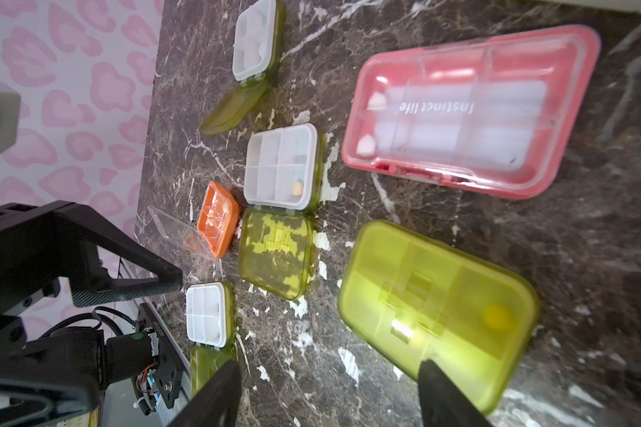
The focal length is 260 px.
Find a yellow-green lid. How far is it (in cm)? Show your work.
Pixel: (429, 302)
Edge pixels: (403, 370), (460, 251)
Size in the image = √((460 - 403)² + (370 - 251)²) = 132 px
Physical size ≈ 6.9 cm
Distance from the camera = focal length · physical size / size in the image = 260 · 6.9 / 132 = 13.6 cm
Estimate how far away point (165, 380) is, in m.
0.391
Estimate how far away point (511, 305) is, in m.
0.114
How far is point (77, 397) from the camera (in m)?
0.100
